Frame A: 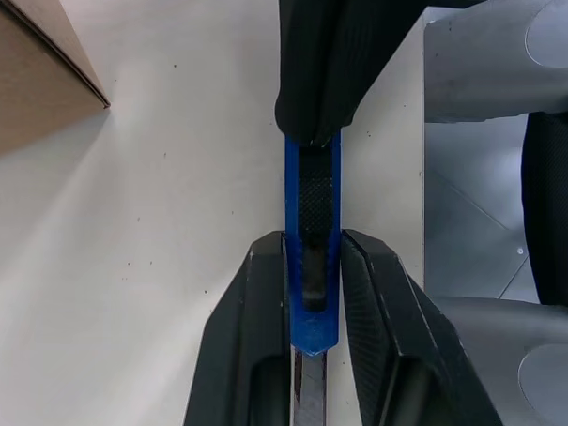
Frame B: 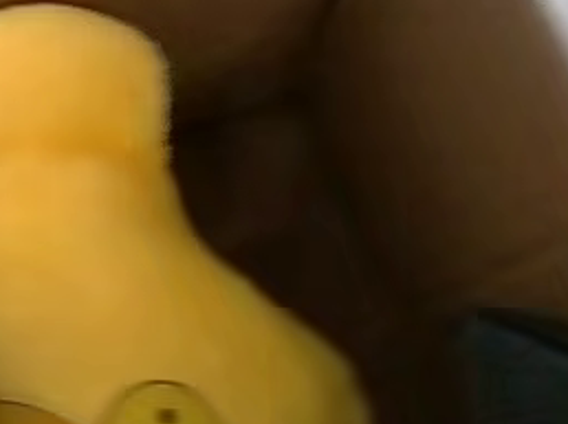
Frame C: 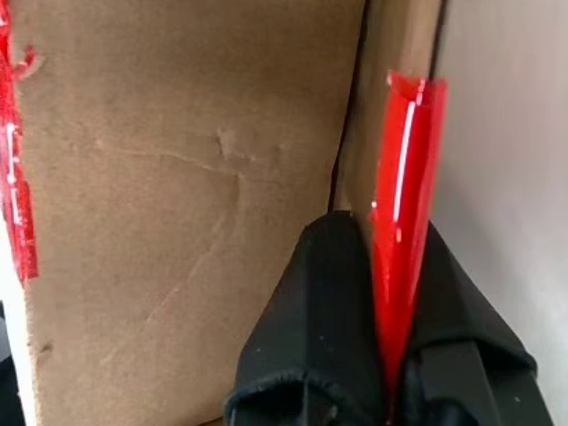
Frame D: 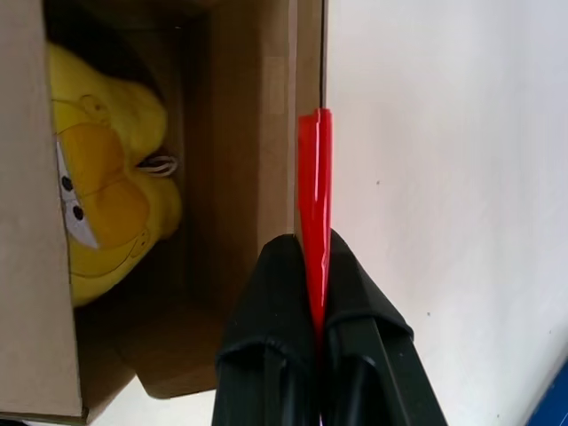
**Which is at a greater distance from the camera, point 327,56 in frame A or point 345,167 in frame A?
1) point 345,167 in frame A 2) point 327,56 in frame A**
1

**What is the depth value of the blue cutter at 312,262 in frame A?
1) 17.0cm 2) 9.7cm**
2

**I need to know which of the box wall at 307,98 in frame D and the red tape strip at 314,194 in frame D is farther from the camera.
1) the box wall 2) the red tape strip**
1

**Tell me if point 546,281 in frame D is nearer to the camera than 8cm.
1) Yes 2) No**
2

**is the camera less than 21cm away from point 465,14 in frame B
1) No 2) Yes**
2

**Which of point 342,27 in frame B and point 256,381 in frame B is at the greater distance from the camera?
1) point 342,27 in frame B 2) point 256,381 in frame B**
1

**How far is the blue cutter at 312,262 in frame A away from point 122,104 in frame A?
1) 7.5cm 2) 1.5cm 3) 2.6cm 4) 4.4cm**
1

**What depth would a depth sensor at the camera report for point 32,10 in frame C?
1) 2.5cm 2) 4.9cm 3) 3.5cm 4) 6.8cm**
4

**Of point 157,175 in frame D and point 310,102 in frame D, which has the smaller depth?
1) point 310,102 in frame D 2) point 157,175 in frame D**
1

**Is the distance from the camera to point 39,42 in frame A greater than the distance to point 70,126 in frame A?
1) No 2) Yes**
1

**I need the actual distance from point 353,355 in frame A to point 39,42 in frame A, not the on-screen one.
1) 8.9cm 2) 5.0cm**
1

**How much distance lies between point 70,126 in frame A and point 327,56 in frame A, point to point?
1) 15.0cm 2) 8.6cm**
2

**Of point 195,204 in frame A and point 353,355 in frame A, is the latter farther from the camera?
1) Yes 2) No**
2

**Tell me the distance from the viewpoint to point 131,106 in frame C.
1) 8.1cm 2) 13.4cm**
1

